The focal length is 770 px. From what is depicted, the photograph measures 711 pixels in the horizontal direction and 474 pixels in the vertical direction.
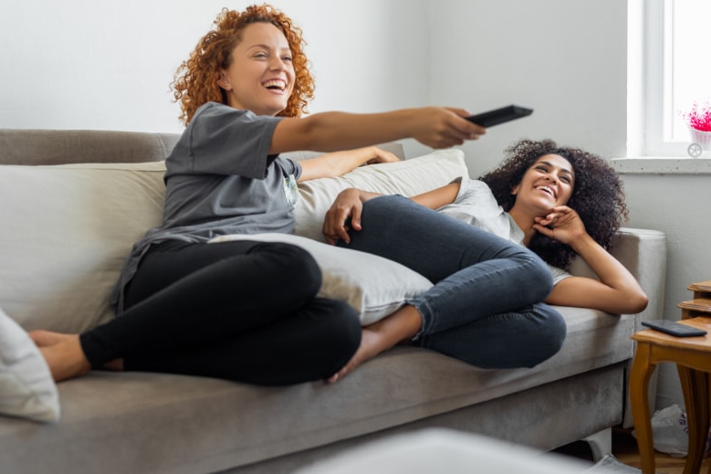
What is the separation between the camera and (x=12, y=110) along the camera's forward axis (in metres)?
1.98

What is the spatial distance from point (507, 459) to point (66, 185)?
4.53 ft

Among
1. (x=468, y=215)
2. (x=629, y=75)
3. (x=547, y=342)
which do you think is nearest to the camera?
(x=547, y=342)

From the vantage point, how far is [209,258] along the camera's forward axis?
4.51 ft

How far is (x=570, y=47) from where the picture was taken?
269 cm

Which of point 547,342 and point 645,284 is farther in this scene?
point 645,284

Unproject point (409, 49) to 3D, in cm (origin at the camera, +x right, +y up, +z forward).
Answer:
(22, 75, 309)

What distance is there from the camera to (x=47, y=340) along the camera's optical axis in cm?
129

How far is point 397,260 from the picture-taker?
1778 mm

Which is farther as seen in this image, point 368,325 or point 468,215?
point 468,215

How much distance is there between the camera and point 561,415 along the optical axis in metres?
1.86

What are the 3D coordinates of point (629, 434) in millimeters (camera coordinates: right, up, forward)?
(818, -589, 2316)

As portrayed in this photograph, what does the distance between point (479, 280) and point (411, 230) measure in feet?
0.83

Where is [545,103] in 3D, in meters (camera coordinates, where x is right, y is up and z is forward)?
(0.68, 0.48, 2.78)

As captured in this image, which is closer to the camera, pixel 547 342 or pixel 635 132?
pixel 547 342

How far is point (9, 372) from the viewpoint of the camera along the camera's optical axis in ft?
3.48

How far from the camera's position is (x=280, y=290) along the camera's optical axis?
1.24 metres

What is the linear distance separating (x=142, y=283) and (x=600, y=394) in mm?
1194

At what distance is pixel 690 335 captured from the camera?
169 centimetres

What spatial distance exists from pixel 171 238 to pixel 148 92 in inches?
35.7

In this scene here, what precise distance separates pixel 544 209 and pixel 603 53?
0.74 m

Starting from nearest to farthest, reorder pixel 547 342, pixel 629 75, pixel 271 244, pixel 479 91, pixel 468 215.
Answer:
pixel 271 244
pixel 547 342
pixel 468 215
pixel 629 75
pixel 479 91

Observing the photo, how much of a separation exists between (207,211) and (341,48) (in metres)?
1.43
